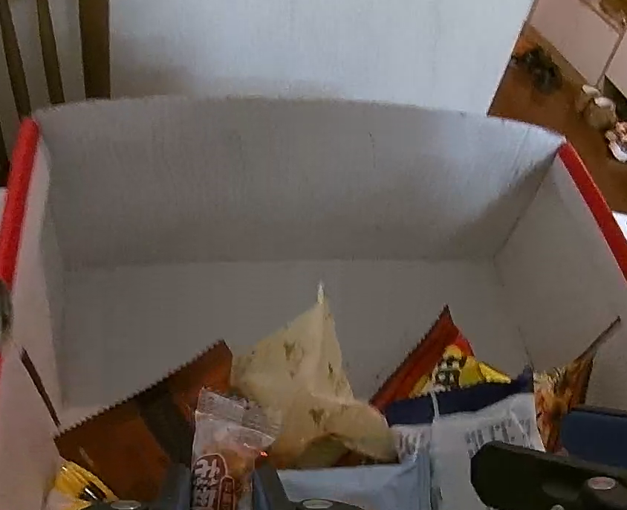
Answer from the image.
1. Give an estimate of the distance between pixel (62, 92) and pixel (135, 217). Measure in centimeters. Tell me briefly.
Straight-line distance, pixel (62, 92) to pixel (135, 217): 63.4 centimeters.
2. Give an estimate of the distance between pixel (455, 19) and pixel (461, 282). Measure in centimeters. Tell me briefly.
Straight-line distance, pixel (455, 19) to pixel (461, 282): 86.0 centimeters.
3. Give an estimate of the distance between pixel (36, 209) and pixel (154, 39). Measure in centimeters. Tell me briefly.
Straight-line distance, pixel (36, 209) to pixel (154, 39): 82.3 centimeters.
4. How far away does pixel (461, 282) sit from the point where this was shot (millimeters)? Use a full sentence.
The distance from the camera to pixel (461, 282) is 349 millimeters.
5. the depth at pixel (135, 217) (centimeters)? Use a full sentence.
The camera sees pixel (135, 217) at a depth of 27.7 centimeters.
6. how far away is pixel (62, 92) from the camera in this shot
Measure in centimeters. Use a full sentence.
Measured from the camera, pixel (62, 92) is 78.5 centimeters away.
